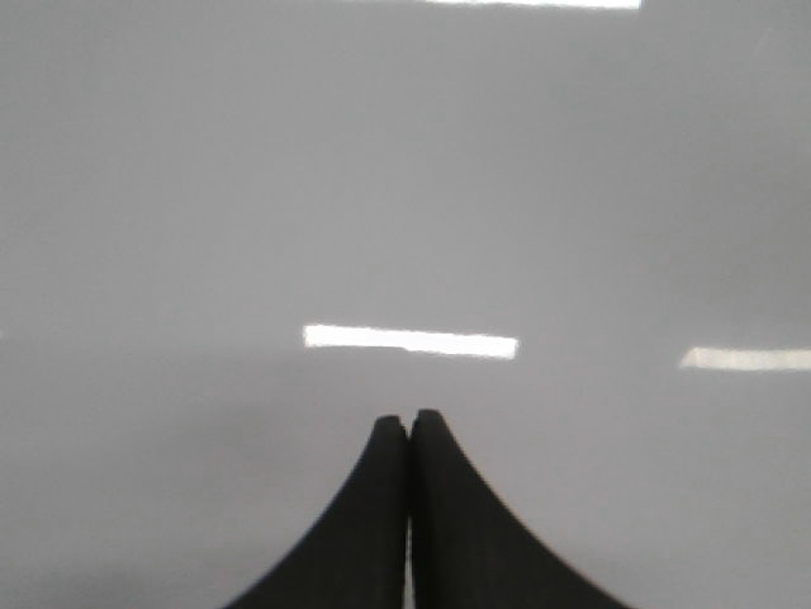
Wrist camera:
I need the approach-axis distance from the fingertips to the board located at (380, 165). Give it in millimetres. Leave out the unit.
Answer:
105
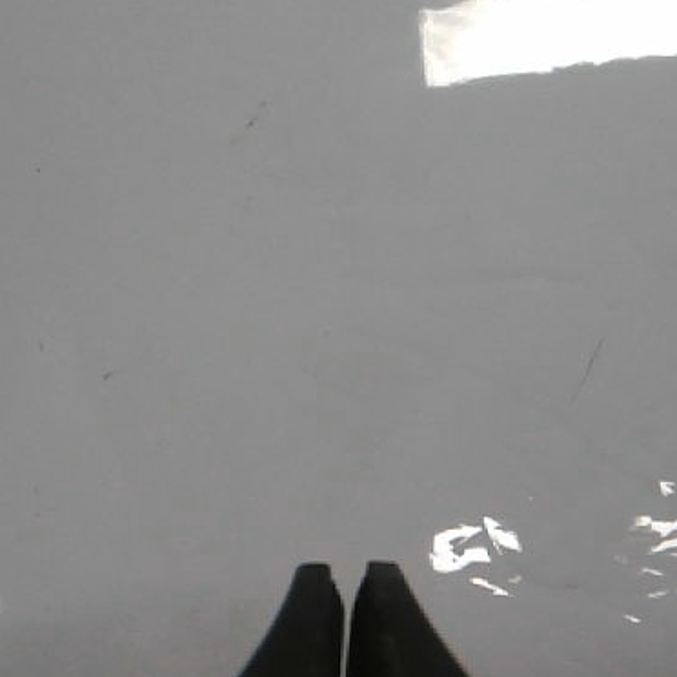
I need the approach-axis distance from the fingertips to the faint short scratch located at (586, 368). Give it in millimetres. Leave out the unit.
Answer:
93
